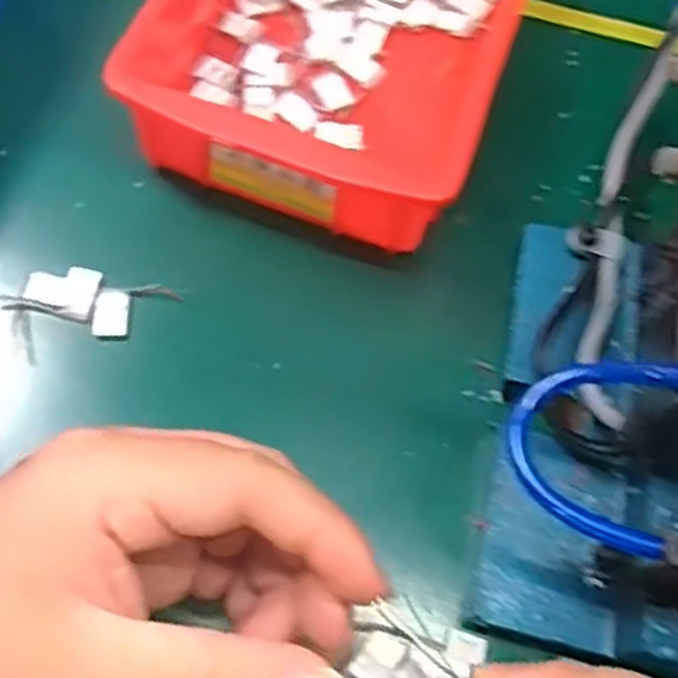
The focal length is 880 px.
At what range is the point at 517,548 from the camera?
308 millimetres

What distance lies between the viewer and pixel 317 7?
380 mm

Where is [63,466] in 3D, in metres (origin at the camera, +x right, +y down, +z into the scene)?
(-0.070, 0.032, 0.222)

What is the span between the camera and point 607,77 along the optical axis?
39.4cm

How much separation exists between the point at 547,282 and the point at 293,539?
16.0 cm

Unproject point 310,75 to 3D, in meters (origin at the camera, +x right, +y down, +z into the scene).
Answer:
(-0.012, -0.114, 0.371)

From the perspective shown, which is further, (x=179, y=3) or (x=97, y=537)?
(x=179, y=3)

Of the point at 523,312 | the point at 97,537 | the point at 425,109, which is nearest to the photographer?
the point at 97,537

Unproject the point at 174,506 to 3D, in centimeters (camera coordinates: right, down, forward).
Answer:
(-4.1, 4.0, 21.7)

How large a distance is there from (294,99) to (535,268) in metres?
0.12

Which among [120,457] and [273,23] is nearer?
[120,457]

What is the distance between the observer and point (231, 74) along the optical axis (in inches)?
14.51

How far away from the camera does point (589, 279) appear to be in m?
0.34

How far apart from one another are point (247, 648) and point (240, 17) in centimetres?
27.2

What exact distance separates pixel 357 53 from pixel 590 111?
10.4 cm

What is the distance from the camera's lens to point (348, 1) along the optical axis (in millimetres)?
383

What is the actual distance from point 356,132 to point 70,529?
0.21m

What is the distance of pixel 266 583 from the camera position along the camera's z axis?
256 millimetres

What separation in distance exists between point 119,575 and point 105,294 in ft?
0.47

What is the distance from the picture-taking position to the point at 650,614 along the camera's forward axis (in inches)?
11.31

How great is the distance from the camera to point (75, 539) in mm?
214

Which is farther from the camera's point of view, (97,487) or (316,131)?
(316,131)

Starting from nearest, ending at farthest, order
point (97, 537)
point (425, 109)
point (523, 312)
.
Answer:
1. point (97, 537)
2. point (523, 312)
3. point (425, 109)
